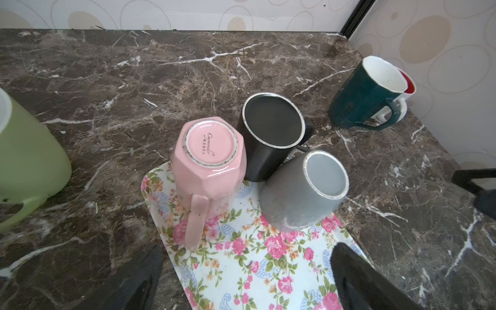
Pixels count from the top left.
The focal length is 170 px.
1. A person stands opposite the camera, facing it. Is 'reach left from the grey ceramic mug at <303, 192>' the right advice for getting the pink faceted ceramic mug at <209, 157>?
no
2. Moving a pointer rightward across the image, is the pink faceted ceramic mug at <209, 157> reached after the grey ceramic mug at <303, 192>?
no
